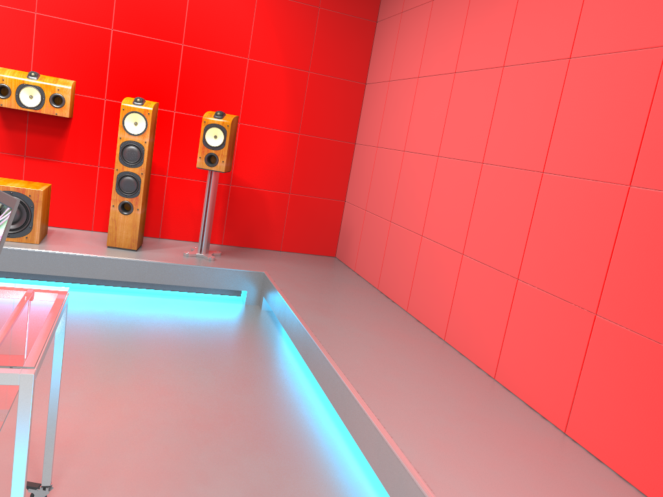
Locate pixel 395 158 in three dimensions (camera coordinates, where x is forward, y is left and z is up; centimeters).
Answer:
(410, -46, 64)

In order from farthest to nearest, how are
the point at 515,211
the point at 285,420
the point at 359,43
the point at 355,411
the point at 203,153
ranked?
the point at 359,43 → the point at 203,153 → the point at 515,211 → the point at 285,420 → the point at 355,411

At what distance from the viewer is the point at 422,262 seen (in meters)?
3.55

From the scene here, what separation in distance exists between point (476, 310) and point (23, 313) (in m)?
2.17

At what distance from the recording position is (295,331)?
318cm

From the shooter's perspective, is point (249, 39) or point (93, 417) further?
point (249, 39)

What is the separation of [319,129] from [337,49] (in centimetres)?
65

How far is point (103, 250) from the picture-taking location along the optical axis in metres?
3.91

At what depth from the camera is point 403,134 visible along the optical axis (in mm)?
4017

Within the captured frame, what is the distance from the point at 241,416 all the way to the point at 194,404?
22 cm

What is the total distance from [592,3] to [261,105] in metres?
2.75

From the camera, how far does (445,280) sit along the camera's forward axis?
3271 mm

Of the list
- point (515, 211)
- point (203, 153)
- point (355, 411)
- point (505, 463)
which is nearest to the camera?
point (505, 463)

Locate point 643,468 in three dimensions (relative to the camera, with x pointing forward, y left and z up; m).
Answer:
(1.94, -1.05, -0.74)

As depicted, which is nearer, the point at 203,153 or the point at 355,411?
the point at 355,411

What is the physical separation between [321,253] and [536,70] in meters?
2.70

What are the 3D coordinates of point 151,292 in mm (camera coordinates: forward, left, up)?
(3985, 1251, -308)

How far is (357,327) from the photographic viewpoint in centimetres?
320

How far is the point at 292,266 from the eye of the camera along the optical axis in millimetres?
4426

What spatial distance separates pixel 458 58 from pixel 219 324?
217 cm

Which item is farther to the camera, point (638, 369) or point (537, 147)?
point (537, 147)

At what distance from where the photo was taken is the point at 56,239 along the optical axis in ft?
13.1

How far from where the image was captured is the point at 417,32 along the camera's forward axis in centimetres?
396
